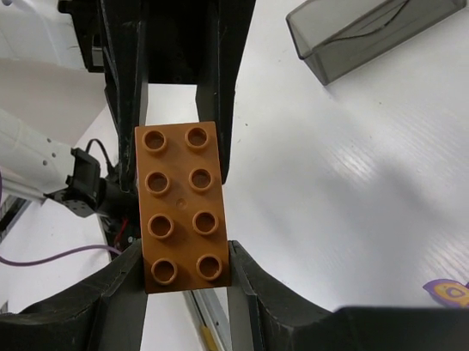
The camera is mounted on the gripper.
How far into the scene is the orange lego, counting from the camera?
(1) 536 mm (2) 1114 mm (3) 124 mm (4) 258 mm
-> 3
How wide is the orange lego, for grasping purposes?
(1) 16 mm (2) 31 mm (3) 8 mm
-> 2
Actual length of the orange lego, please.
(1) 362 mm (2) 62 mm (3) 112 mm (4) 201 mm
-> 2
